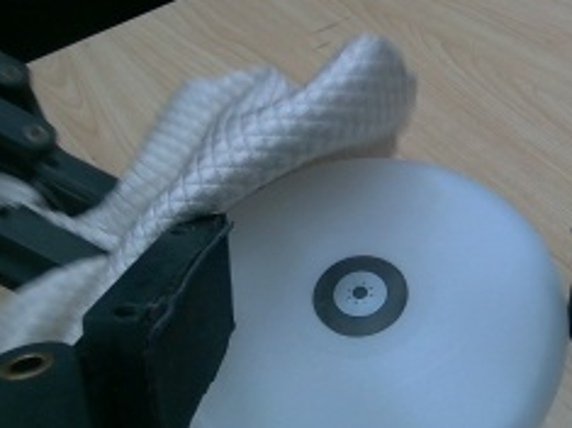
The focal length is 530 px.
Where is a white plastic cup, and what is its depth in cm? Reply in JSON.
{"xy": [378, 327], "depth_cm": 9.1}
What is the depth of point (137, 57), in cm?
42.2
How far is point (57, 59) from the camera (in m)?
0.435
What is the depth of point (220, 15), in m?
0.452
